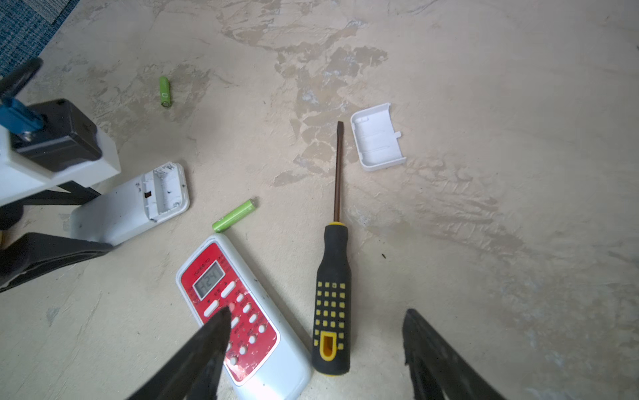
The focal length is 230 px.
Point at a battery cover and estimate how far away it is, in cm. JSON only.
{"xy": [378, 139], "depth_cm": 20.4}
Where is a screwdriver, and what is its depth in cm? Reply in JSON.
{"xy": [331, 294], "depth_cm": 15.4}
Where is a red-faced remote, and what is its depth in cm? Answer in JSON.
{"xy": [242, 312], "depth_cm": 17.3}
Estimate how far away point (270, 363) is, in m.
0.158
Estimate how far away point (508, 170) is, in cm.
17.5
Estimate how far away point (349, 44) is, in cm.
25.1
